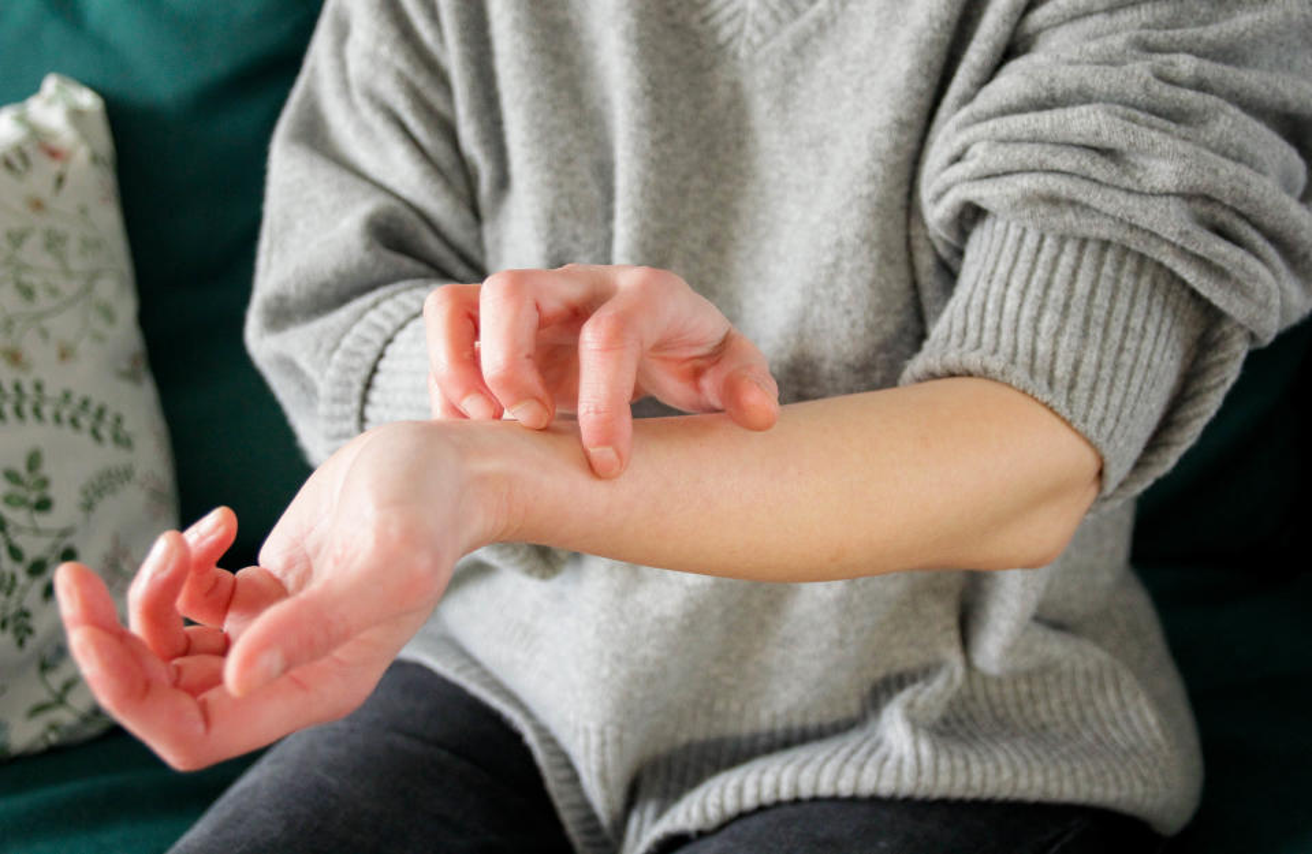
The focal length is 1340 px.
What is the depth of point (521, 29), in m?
0.63
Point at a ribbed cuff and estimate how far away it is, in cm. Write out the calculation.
Location: (1072, 334)
Endpoints: (957, 282), (1222, 391)
Size in pixels = √((1222 − 957)² + (391 − 282)²) = 287 px
Real size ≈ 11.5 cm
Distance = focal length × real size ÷ size in pixels = 1340 × 11.5 ÷ 287 = 53.7 cm
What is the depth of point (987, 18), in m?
0.57
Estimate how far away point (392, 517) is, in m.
0.41
